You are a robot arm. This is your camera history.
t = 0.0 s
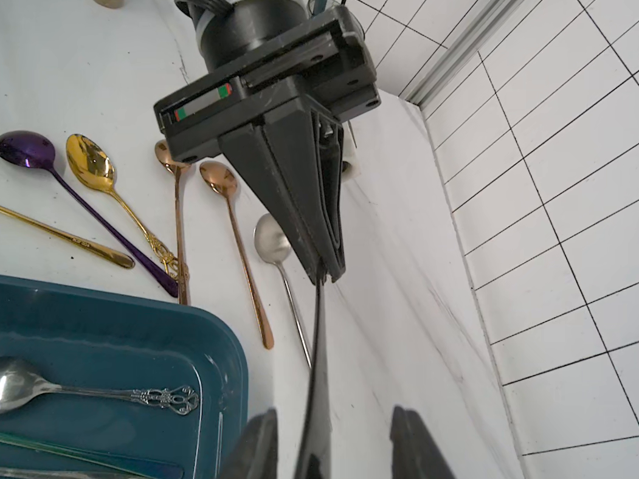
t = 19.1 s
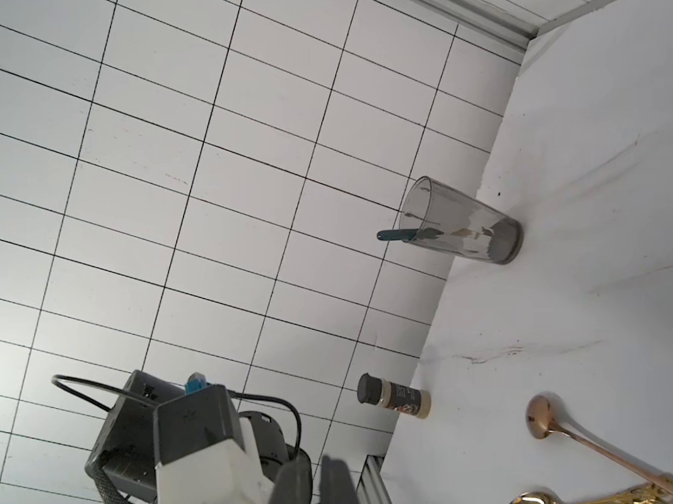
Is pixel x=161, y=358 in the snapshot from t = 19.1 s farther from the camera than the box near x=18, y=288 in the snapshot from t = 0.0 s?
yes

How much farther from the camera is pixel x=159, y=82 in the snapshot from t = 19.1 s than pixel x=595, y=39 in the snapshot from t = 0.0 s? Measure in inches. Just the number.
3.8

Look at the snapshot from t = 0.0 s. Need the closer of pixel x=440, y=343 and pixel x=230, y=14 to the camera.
pixel x=230, y=14

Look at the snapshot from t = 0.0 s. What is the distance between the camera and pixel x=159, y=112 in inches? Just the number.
7.4

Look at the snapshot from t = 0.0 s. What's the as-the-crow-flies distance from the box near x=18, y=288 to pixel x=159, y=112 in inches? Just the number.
6.6

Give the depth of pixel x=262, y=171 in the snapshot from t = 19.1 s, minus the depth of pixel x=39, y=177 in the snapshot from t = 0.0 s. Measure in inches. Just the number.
11.4

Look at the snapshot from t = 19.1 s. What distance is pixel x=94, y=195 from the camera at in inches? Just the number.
24.4

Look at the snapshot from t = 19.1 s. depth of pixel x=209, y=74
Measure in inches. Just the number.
24.6

